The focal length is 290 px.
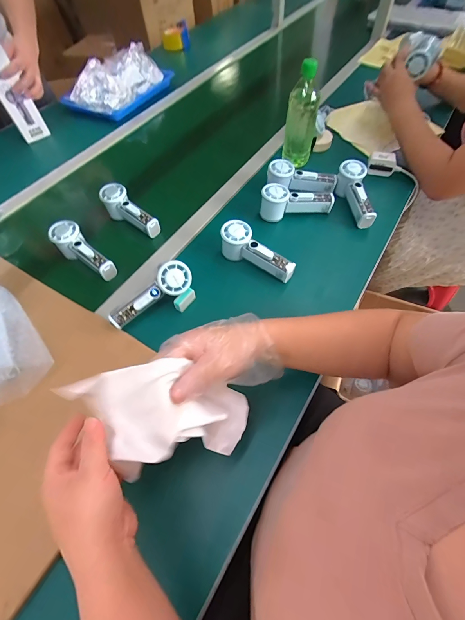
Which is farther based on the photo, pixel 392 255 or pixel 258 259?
pixel 392 255

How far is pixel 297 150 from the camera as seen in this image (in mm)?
709

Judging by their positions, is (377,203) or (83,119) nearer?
(377,203)

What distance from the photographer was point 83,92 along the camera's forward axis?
0.893 meters

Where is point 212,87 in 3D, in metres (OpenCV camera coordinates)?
(-0.114, -1.254, 1.634)

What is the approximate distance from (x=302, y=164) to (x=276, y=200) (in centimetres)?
23.2

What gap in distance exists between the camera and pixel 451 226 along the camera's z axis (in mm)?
748

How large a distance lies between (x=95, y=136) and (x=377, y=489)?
1129mm

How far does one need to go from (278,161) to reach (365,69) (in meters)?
0.877

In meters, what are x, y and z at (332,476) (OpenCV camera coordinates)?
(0.086, 0.143, 0.249)

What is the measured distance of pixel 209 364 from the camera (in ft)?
0.966

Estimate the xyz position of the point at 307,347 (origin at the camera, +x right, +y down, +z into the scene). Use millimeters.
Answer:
(92, 46, 357)

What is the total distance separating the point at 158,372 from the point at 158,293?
22.0 centimetres

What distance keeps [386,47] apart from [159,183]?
3.423ft

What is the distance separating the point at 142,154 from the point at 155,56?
0.570m

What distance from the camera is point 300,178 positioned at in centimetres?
63.6

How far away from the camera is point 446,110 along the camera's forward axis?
2.972ft

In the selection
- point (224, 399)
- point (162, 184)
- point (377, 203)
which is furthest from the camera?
point (162, 184)

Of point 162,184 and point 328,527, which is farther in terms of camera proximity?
point 162,184

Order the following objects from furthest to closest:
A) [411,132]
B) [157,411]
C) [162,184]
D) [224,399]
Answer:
[162,184], [411,132], [224,399], [157,411]

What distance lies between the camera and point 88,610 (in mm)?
219

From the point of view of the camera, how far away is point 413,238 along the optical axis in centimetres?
80.2

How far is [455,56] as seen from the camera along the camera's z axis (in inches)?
38.69
